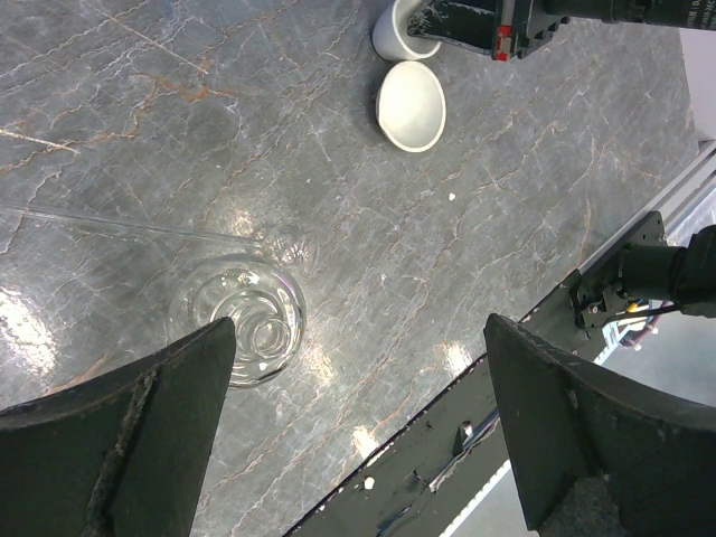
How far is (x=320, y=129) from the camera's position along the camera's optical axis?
0.314m

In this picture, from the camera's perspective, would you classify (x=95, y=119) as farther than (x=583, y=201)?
No

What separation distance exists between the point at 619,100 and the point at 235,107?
0.456 metres

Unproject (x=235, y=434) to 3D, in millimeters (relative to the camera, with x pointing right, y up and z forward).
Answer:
(-88, -112, 297)

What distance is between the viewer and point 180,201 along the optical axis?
0.881ft

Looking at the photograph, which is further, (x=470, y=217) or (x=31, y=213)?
(x=470, y=217)

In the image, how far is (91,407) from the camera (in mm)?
75

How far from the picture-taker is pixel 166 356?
4.15 inches

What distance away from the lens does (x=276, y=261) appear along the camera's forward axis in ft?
0.997

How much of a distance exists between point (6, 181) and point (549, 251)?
44.9cm

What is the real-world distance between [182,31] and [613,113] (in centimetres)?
47.1

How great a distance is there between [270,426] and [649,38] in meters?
0.621

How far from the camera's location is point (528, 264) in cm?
44.4

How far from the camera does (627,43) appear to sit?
0.512 meters

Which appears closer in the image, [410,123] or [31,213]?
[31,213]

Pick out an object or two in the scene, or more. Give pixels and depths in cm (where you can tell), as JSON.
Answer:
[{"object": "table", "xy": [470, 223], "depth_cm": 39.8}, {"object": "clear flask", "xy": [242, 321]}, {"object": "loose white dish", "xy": [413, 104], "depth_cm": 33.7}]

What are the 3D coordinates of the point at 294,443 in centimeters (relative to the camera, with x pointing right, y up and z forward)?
(-5.1, -12.7, 32.0)

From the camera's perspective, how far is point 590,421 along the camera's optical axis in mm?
80
